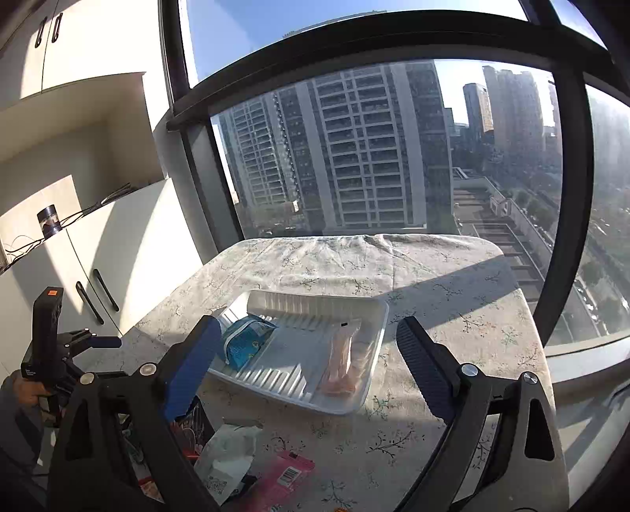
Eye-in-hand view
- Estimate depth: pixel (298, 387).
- Close to 27.7 cm.
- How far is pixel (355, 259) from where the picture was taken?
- Approximately 54.1 cm.
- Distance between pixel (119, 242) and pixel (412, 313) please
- It comes to 71.2 cm.
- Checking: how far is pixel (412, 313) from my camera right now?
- Around 35.0 cm.
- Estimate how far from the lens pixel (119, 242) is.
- Pixel (119, 242) sits about 52.5 cm away.
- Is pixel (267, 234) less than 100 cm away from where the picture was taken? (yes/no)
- Yes.
